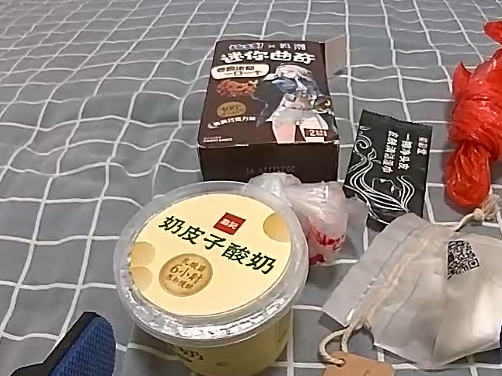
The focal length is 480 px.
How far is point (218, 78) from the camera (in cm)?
34.8
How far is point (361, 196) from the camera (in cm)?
32.5
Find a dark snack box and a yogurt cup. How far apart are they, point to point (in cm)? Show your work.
Dark snack box: pixel (269, 116), depth ≈ 31.2 cm
Yogurt cup: pixel (213, 264), depth ≈ 19.9 cm
Offset across the image ≈ 8.0 cm
Depth offset = 31.2 - 19.9 = 11.3 cm
Distance = √(offset across the image² + depth offset²) = √(8.0² + 11.3²) = 13.8 cm
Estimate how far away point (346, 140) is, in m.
0.37
